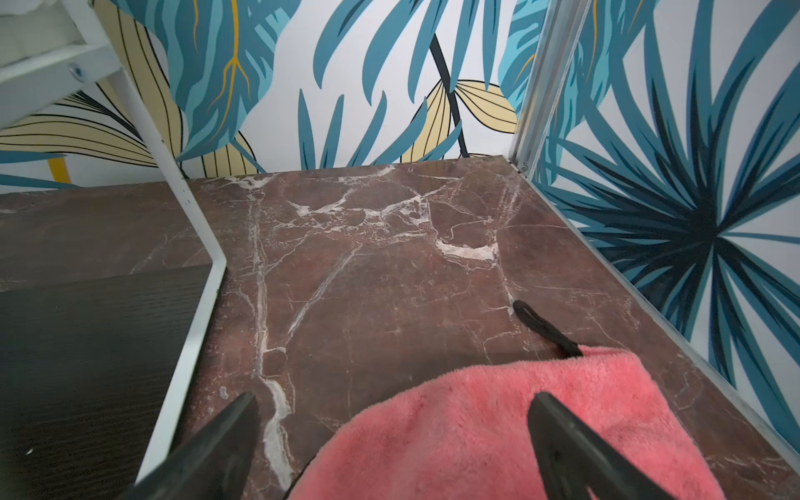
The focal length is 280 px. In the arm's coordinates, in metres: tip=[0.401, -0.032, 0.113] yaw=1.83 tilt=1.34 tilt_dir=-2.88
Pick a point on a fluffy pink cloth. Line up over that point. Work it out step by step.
Fluffy pink cloth: at (440, 441)
Where the gripper would land: (394, 477)
Error right in the image ≈ 0.025 m
Error up in the image ≈ 0.013 m
Image right, in the arm's axes = (cos(yaw), sin(yaw)) = (cos(1.83), sin(1.83)) = (-0.256, 0.967)
Image up, in the arm's axes = (-sin(yaw), cos(yaw)) = (-0.967, -0.256)
Move = error right × image right + error up × image up = 0.025 × (-0.256, 0.967) + 0.013 × (-0.967, -0.256) = (-0.019, 0.021) m
New position = tip + move = (0.401, -0.032) + (-0.019, 0.021) = (0.382, -0.011) m
Distance to move = √((-0.019)² + 0.021²) = 0.028 m
Lined up before the move (within 0.02 m)? 0.028 ≥ 0.02, so no
